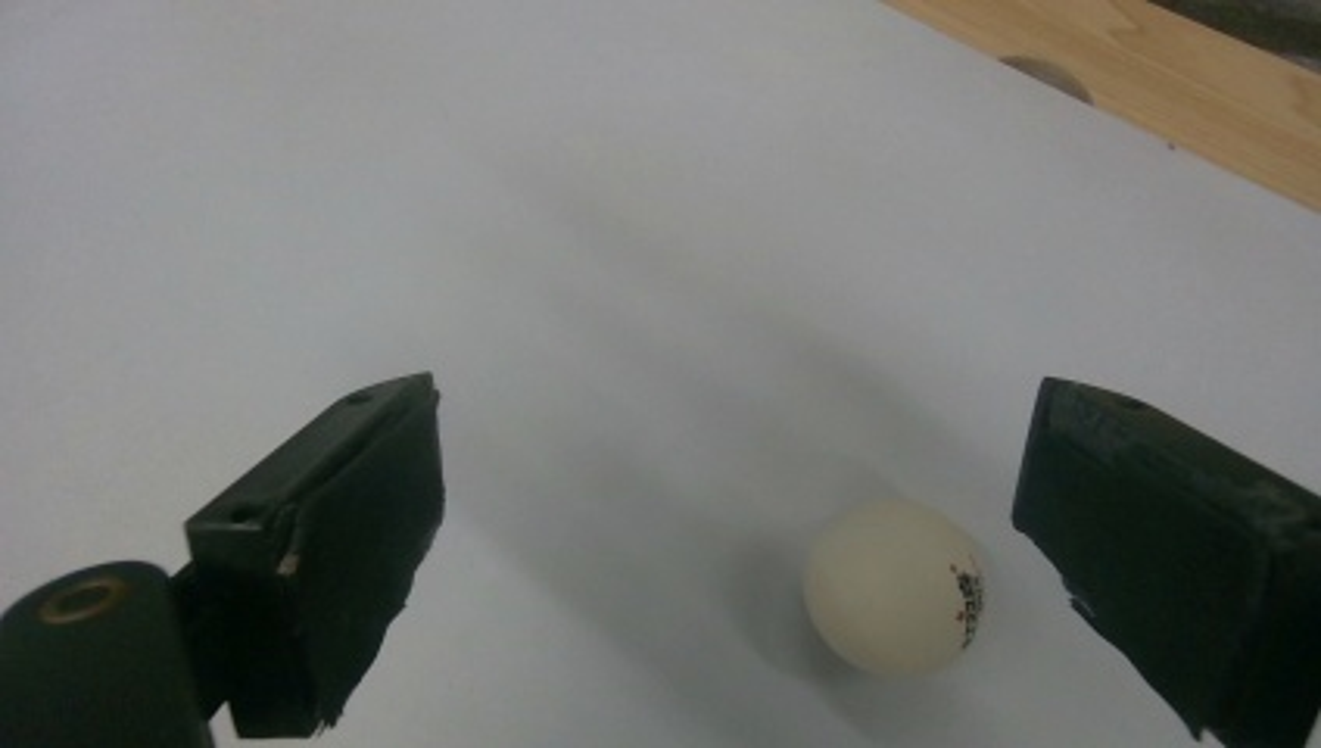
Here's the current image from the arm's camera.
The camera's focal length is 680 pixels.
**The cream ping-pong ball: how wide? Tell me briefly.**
0.037 metres wide.

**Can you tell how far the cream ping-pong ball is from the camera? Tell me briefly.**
0.142 metres.

